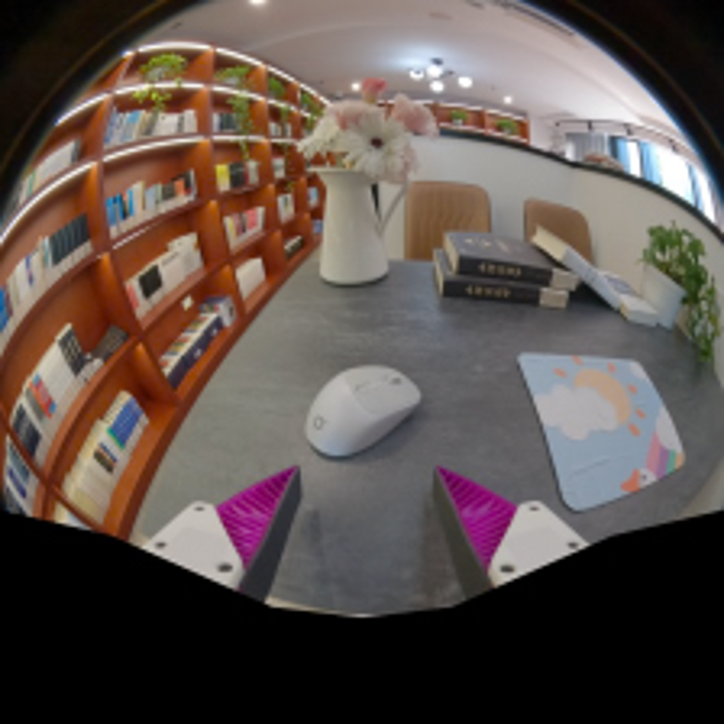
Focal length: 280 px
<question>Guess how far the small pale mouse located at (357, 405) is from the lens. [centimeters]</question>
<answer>22.0 centimeters</answer>
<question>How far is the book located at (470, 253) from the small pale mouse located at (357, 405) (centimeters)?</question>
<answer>33.2 centimeters</answer>
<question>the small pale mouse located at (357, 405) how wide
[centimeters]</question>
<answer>8.9 centimeters</answer>
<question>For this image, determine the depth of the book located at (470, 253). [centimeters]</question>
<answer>40.9 centimeters</answer>
